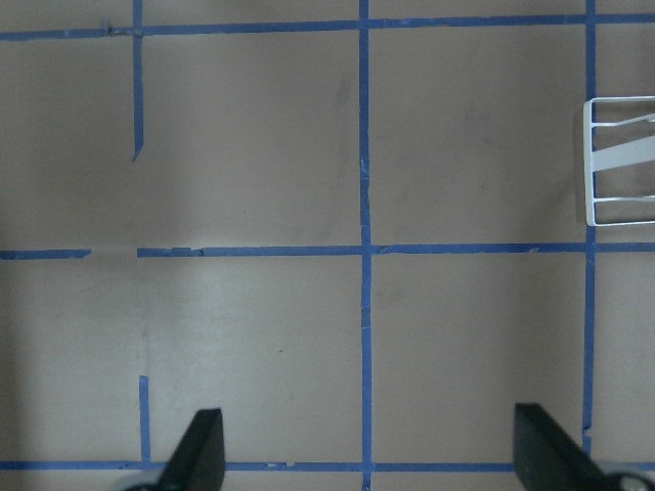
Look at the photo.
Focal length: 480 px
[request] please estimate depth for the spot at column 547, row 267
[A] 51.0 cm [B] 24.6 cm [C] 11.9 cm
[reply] A
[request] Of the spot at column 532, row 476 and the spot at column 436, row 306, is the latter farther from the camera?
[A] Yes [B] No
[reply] A
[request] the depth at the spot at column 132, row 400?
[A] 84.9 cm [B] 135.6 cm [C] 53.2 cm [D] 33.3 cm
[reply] C
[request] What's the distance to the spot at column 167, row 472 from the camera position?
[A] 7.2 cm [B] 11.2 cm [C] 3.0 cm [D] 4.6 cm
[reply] B
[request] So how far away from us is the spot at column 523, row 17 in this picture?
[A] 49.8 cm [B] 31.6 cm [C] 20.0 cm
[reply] A
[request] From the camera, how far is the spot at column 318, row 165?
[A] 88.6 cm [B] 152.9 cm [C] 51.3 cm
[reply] C
